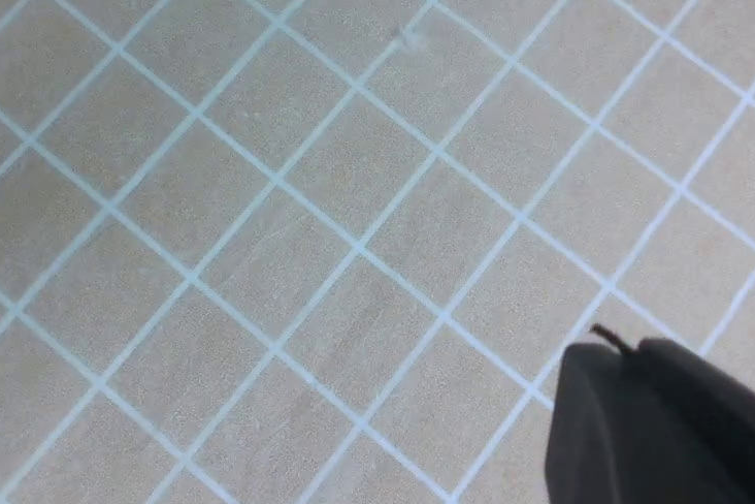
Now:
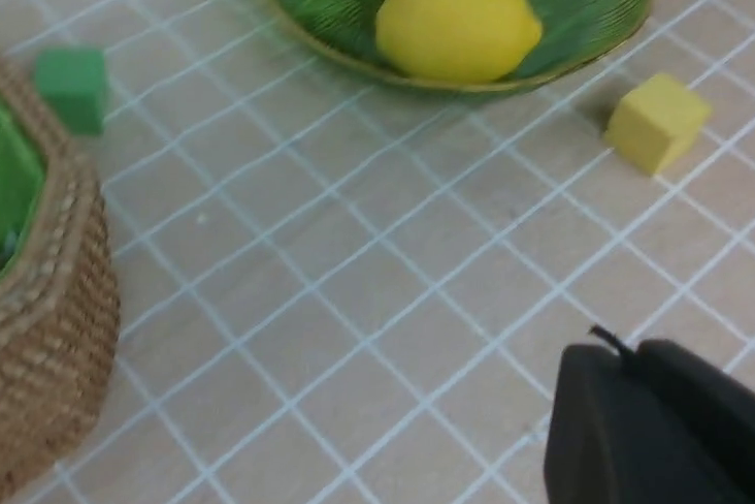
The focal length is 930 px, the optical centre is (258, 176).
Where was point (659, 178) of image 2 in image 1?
out of view
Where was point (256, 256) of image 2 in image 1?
out of view
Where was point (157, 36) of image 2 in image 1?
out of view
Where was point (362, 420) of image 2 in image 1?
[203, 53]
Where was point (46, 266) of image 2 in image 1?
out of view
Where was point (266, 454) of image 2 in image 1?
[95, 109]
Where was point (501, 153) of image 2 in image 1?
out of view
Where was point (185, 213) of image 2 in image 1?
out of view
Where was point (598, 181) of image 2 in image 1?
out of view
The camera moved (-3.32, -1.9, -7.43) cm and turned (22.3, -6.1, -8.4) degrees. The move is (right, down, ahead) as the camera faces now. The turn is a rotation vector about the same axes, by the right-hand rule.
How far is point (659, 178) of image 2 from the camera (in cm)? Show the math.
Same point in image 1: out of view, so can't triangulate
Estimated depth ≈ 50.8 cm
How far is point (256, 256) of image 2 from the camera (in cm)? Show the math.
Same point in image 1: out of view, so can't triangulate
Estimated depth ≈ 47.4 cm
